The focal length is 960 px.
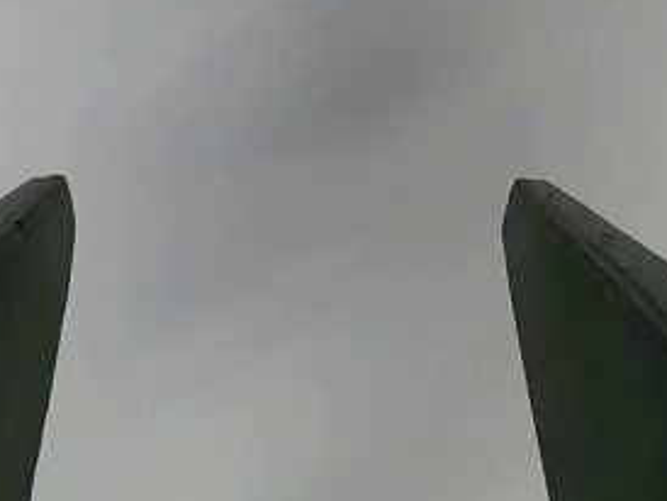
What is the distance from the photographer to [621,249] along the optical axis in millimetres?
113

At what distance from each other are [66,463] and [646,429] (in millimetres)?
227

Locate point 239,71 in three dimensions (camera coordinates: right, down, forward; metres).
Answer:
(-0.029, -0.055, 0.288)

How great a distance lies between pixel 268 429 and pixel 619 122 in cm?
14.6

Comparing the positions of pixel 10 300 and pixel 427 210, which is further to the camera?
pixel 427 210

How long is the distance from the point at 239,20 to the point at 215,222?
0.062 metres

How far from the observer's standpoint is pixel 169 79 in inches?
11.24

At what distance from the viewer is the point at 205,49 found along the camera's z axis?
28.7 cm

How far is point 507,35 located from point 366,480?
0.146 m

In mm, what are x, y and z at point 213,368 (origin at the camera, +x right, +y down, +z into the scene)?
(-37, 36, 293)

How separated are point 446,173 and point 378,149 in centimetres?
2.3

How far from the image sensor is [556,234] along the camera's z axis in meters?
0.125

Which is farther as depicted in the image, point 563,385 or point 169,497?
point 169,497

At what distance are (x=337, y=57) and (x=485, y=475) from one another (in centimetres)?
13.9

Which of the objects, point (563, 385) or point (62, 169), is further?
point (62, 169)

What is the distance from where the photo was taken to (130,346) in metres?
0.289

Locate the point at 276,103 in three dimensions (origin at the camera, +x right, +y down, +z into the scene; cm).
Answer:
(-1.8, -4.5, 29.0)

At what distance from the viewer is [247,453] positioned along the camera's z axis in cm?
29.7

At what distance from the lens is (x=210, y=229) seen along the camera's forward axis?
0.290 metres

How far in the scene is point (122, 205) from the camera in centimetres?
28.6

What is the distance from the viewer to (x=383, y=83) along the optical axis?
0.294m
